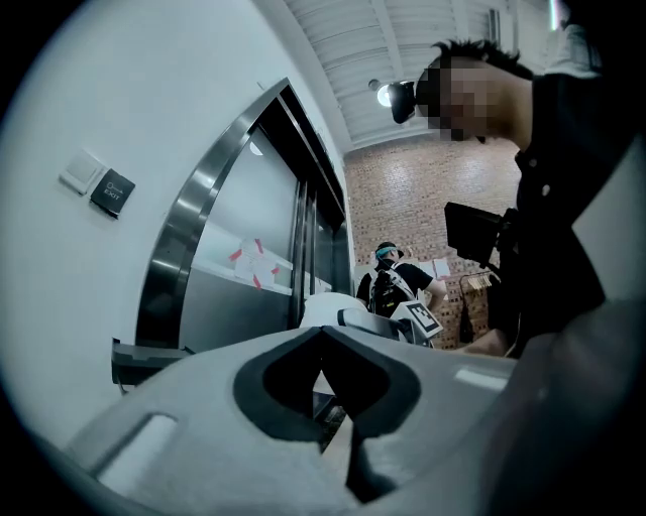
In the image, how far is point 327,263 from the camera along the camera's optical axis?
1.976m

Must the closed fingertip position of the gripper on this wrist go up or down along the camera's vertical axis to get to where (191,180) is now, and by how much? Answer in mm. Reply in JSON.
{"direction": "up", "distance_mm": 266}

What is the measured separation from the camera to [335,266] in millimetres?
2200

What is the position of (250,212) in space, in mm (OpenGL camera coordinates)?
(-442, 263, -848)

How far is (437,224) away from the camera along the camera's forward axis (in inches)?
96.04

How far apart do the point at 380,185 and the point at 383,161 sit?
101.0cm

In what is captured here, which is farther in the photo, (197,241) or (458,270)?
(458,270)

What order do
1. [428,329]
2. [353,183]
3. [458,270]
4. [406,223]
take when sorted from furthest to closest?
1. [353,183]
2. [406,223]
3. [458,270]
4. [428,329]

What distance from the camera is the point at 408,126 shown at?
3676 mm

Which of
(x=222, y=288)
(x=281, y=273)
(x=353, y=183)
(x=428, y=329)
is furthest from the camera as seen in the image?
(x=353, y=183)

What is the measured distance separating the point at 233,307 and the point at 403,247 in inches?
103.87

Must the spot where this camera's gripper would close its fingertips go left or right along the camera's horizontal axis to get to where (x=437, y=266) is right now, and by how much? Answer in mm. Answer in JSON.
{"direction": "right", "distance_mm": 1846}

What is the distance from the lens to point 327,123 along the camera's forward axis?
11.139ft

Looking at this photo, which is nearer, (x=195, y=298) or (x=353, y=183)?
(x=195, y=298)

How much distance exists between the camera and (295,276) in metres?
1.139

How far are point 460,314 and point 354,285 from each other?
170.5cm

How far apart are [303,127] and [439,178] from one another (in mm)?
3187

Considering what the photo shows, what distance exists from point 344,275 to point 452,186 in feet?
10.410

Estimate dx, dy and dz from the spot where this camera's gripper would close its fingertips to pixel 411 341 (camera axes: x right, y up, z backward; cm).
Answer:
(10.7, -6.0, -6.0)

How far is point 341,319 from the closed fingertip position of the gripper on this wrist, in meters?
0.034

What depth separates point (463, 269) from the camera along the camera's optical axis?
1.962 metres

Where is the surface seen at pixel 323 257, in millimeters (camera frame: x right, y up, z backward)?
(-9, -24, -1861)

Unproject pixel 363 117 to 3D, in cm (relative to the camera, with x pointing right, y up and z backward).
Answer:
(118.4, 414.6, -354.8)

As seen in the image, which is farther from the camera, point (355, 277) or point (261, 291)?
point (355, 277)

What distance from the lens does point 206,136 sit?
0.394m

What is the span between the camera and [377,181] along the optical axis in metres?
3.350

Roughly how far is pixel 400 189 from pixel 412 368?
3729mm
